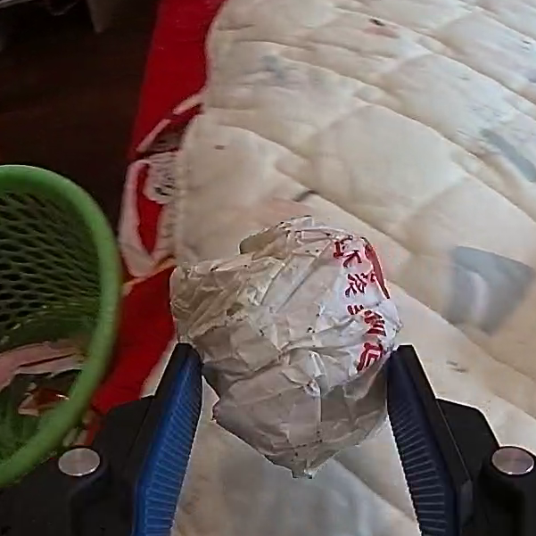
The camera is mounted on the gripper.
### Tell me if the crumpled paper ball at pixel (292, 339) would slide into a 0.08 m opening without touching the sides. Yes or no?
Yes.

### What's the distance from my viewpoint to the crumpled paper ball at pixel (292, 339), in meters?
0.111

